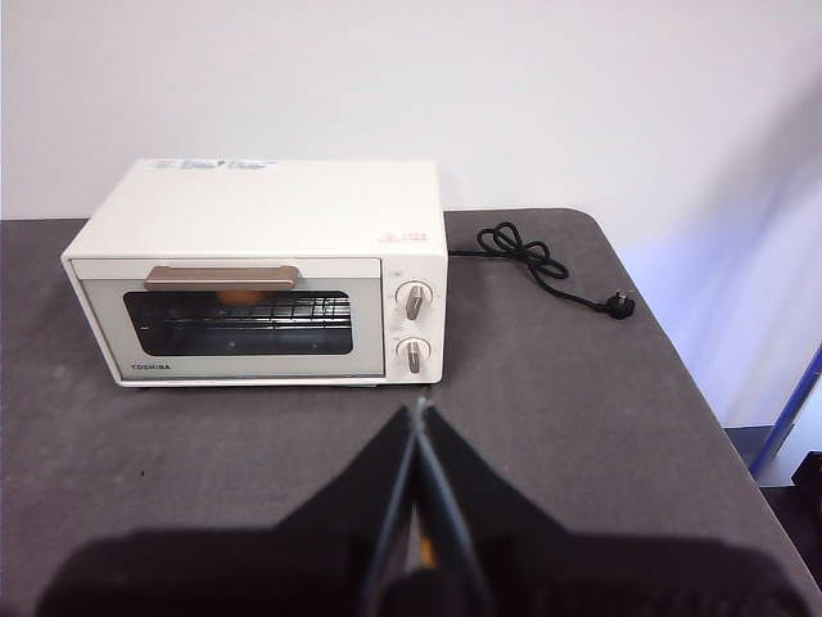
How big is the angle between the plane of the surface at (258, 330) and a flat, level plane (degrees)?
87
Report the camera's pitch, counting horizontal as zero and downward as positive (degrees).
39
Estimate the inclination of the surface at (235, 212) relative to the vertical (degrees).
89
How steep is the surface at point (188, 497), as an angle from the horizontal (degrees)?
0
